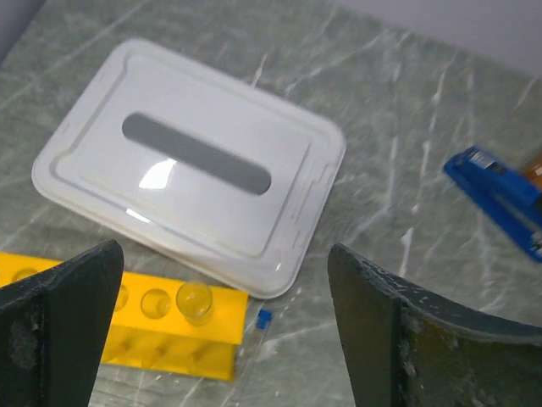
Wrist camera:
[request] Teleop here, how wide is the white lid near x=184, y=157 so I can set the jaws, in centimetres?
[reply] Somewhere near 28.9 centimetres.
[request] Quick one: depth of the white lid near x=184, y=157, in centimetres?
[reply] About 38.7 centimetres from the camera.
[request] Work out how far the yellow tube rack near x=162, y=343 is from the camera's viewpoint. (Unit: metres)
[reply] The camera is 0.331 metres from the yellow tube rack near x=162, y=343.
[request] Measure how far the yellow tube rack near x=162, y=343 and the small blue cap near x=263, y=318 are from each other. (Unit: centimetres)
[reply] Around 9.7 centimetres, point to point.
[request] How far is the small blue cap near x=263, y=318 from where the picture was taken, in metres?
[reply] 0.352 metres.
